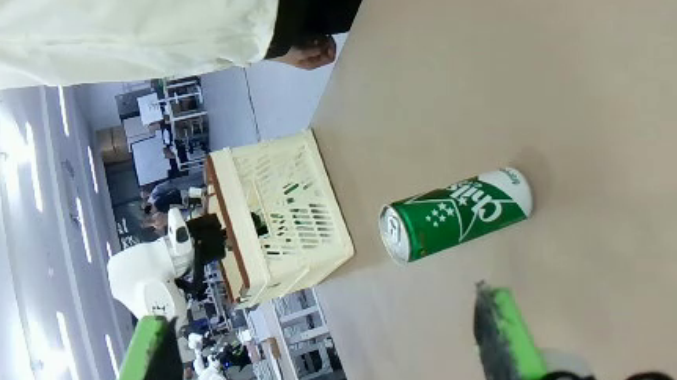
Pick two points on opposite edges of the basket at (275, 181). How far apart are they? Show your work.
Physical size ~ 19.9 cm
Edges: (228, 229), (337, 204)
Size in the image = sqrt((337 - 228)**2 + (229 - 204)**2) = 112 px
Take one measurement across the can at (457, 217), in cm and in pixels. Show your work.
Physical size ~ 4.8 cm
Edges: (447, 186), (465, 240)
Size in the image = sqrt((465 - 447)**2 + (240 - 186)**2) = 57 px
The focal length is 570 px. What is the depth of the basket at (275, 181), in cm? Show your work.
Depth = focal length * physical size / size in the image = 570 * 19.9 / 112 = 101.3 cm
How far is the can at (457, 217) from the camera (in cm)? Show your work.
Depth = focal length * physical size / size in the image = 570 * 4.8 / 57 = 48.0 cm
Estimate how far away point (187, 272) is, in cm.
104.0
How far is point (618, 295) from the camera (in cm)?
41.4
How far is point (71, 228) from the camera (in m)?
5.207
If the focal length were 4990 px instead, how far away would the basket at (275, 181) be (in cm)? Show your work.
Depth = focal length * physical size / size in the image = 4990 * 19.9 / 112 = 886.6 cm
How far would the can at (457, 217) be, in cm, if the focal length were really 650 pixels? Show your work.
Depth = focal length * physical size / size in the image = 650 * 4.8 / 57 = 54.7 cm
